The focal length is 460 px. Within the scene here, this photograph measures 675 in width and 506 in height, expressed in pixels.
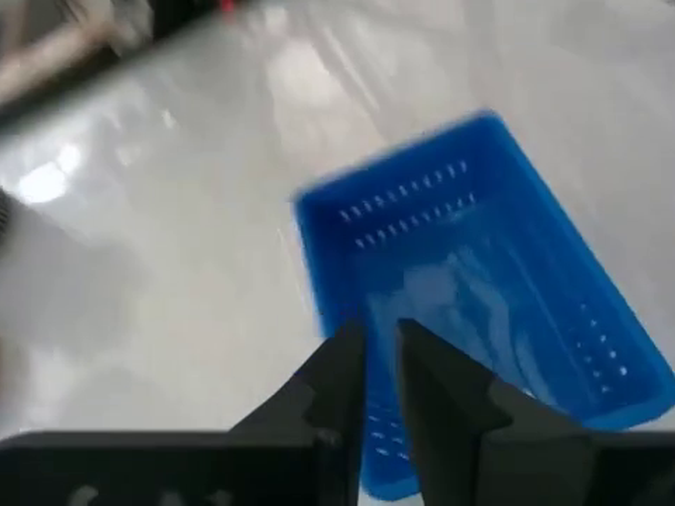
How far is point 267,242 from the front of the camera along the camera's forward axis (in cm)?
37.6

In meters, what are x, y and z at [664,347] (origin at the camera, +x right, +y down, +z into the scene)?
(0.175, 0.051, 0.241)

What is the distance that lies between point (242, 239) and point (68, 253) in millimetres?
201

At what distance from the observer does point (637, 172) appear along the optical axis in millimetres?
303

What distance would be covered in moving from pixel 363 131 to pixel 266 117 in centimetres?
11.7

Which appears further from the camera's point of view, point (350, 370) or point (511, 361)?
point (511, 361)

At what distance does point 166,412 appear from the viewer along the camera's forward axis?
0.320 m

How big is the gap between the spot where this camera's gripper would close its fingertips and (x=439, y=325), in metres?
0.175

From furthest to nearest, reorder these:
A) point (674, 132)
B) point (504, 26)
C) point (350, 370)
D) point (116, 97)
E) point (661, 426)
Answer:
point (116, 97)
point (504, 26)
point (674, 132)
point (661, 426)
point (350, 370)

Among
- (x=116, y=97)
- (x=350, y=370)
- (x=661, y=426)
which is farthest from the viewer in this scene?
(x=116, y=97)

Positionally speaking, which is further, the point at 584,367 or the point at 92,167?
the point at 92,167

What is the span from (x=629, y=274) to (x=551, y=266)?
0.216 ft

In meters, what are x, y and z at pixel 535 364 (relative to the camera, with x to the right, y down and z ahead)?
(0.108, 0.061, 0.248)

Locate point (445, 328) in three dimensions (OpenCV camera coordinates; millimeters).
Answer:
(64, 45, 273)

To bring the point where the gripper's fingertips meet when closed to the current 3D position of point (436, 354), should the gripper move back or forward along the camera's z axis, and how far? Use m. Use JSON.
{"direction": "back", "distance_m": 0.027}

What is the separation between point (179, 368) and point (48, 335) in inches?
6.04

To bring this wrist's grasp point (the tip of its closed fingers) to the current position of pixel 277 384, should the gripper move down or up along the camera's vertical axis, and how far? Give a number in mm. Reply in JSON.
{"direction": "down", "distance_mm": 68}

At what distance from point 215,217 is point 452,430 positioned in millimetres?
374

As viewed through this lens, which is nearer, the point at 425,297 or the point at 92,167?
the point at 425,297

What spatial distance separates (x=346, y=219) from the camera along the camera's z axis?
308 millimetres

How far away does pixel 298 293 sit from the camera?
338 millimetres

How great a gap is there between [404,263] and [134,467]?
0.907ft

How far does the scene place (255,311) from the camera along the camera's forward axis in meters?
0.342

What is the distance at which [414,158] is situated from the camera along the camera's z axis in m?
0.282

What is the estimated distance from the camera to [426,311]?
282 mm

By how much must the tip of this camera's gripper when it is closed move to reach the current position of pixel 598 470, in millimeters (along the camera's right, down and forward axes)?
(10, -3, -74)

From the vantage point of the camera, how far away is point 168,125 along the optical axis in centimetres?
51.8
